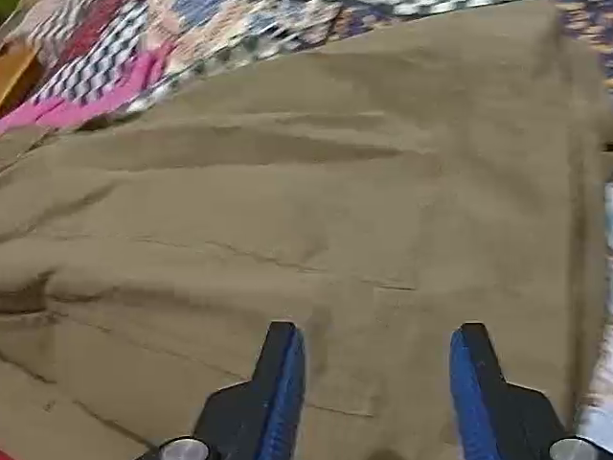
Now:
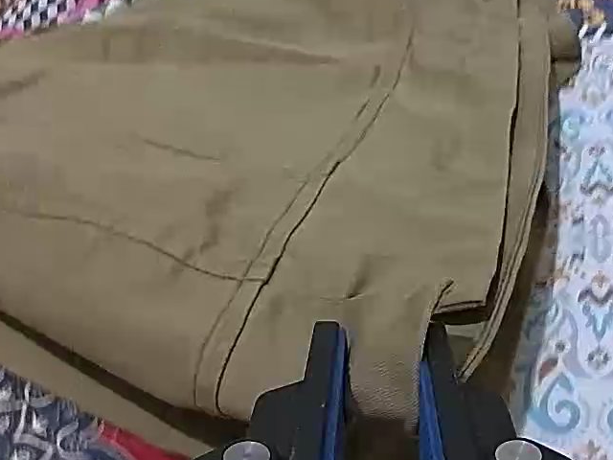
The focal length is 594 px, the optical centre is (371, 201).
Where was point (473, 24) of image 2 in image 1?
[524, 122]
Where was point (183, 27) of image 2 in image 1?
[236, 124]
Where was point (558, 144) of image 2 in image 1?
[610, 247]
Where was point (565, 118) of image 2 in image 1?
out of view
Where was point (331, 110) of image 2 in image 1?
[387, 233]
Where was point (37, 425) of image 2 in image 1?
out of view
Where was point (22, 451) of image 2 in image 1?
out of view
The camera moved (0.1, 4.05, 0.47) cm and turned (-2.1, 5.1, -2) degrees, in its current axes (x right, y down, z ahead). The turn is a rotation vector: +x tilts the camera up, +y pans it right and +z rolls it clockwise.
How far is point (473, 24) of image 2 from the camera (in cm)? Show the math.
Match in image 1: (524, 122)
Lens distortion: too large to triangulate
Depth: about 28.0 cm
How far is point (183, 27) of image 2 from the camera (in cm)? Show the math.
Match in image 1: (236, 124)
Lens distortion: too large to triangulate
Depth: about 30.2 cm
